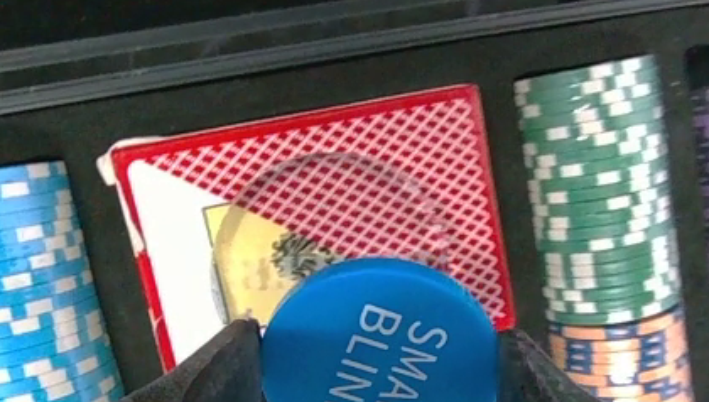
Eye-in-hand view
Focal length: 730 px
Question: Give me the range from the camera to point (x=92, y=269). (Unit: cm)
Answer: 18.3 cm

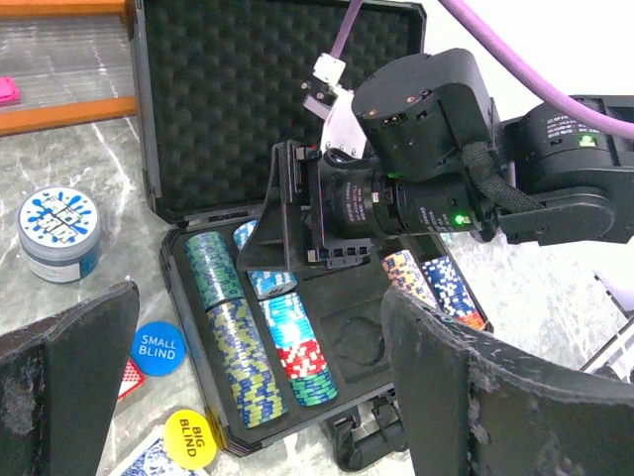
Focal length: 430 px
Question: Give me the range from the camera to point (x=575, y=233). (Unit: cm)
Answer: 25.2 cm

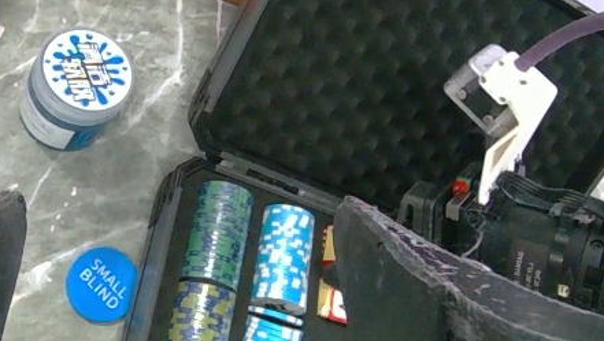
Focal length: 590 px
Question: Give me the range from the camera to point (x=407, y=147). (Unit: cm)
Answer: 48.7 cm

